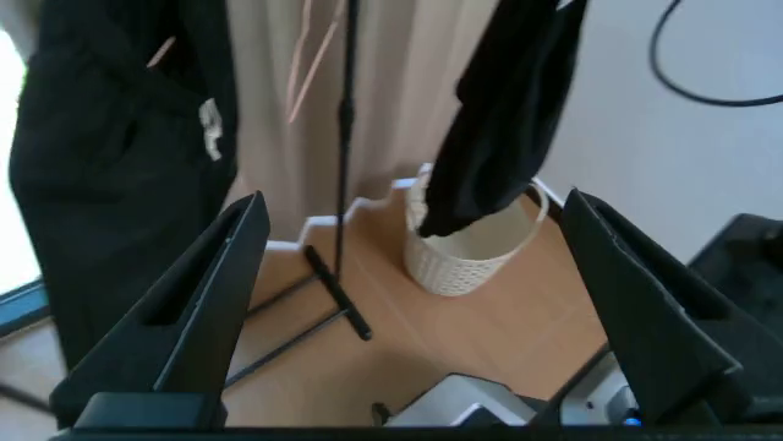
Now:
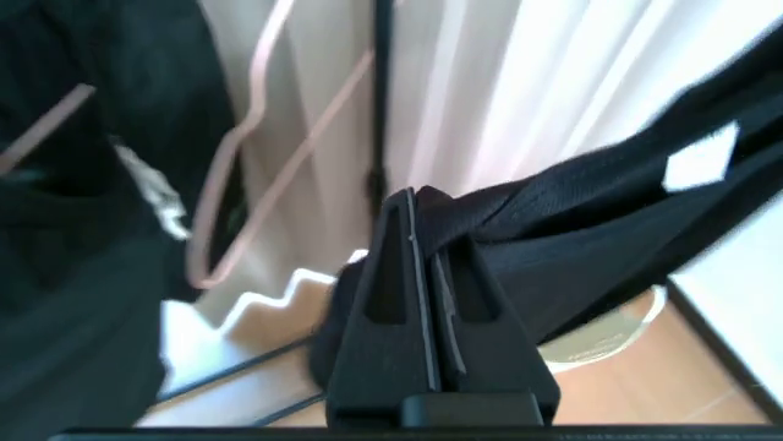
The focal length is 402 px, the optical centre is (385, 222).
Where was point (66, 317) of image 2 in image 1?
[172, 196]
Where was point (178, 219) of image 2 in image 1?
[217, 139]
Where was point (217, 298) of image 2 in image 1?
hidden
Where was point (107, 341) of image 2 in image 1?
[183, 228]
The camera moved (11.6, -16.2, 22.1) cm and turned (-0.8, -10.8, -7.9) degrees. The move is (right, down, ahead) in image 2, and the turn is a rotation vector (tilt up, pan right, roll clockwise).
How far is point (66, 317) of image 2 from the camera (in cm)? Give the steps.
In image 1: (172, 196)
Lens distortion: small
With the camera's turn undone = (172, 196) rotated by (0.8, 10.8, 7.9) degrees = (266, 171)
Disparity in x = 266 − 66 = 200 px
Pixels from centre = 266 − 385 = -119 px
Depth = (focal length × move right − pixels from centre × move ahead) / disparity = (402 × 11.6 − (-119) × 22.1) / 200 = (4663.2 − (-2629.9)) / 200 = 7293.1 / 200 = 36.5 cm
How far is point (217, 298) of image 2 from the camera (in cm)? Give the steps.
In image 1: hidden, so can't triangulate
Depth by eye ≈ 114.2 cm
